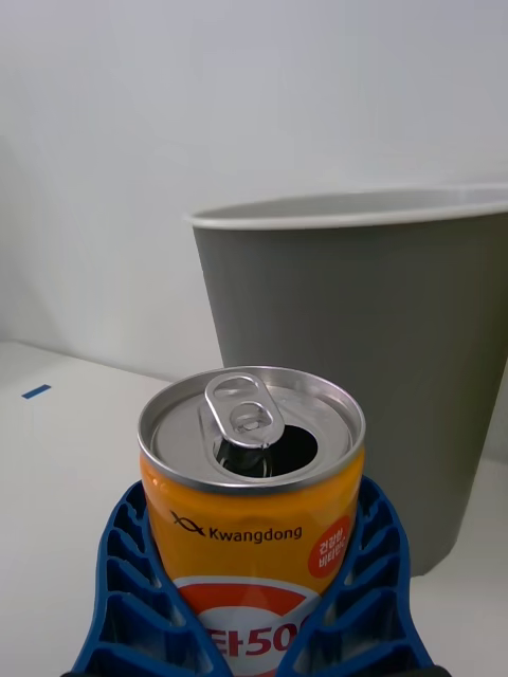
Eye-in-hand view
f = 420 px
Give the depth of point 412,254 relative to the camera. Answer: Looks like 7 inches.
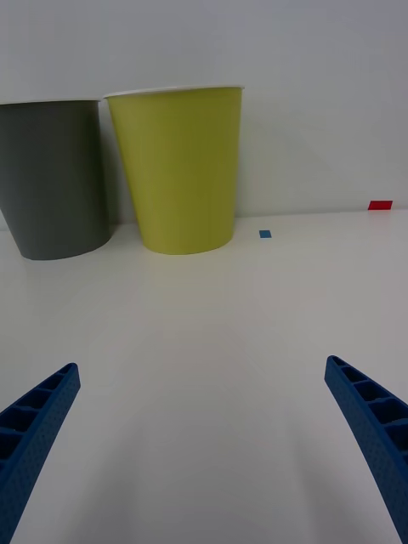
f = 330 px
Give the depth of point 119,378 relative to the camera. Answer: Looks like 11 inches.
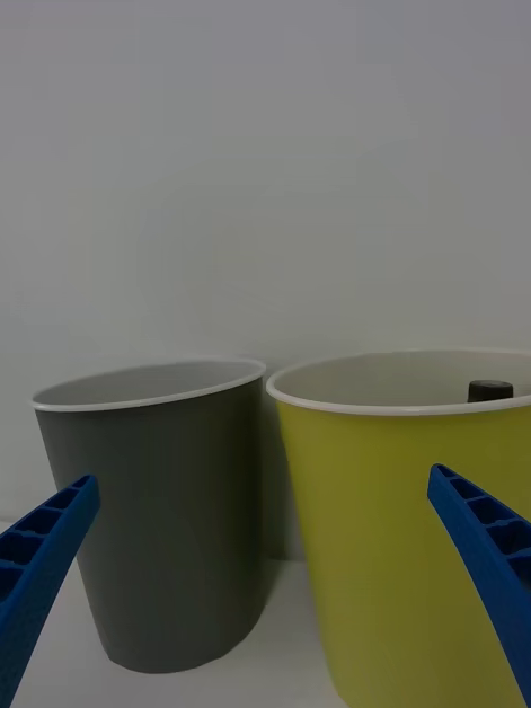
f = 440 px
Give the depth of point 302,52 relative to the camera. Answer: Looks like 15 inches.
